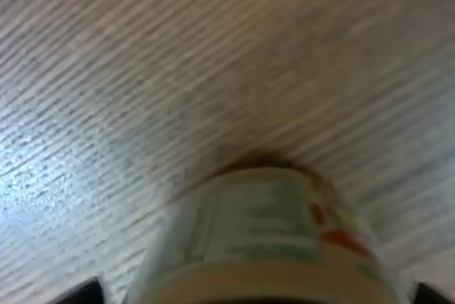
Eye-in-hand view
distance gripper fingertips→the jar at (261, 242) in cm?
roughly 2.8cm
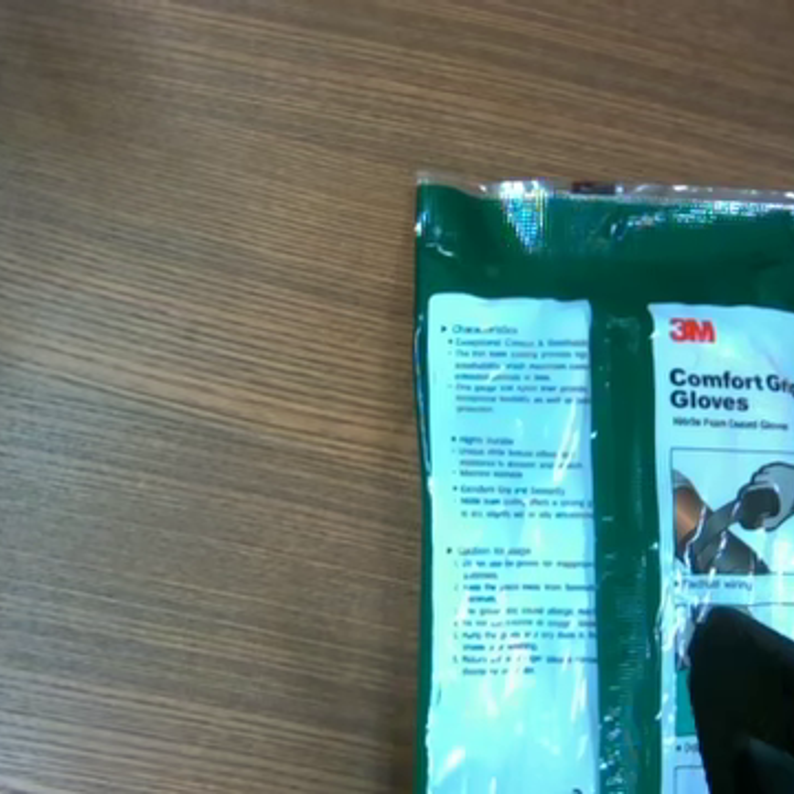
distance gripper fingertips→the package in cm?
roughly 15.5cm
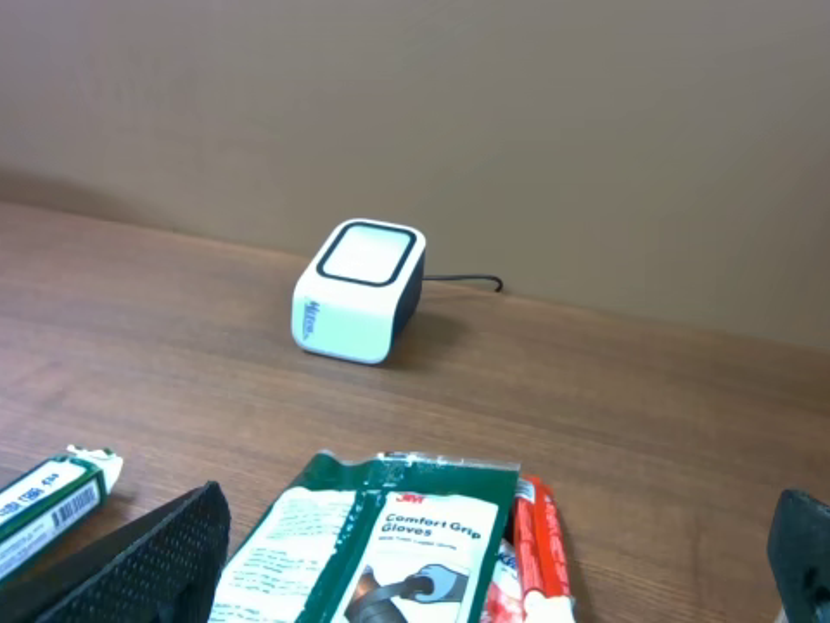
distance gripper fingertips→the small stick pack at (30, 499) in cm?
roughly 30.2cm
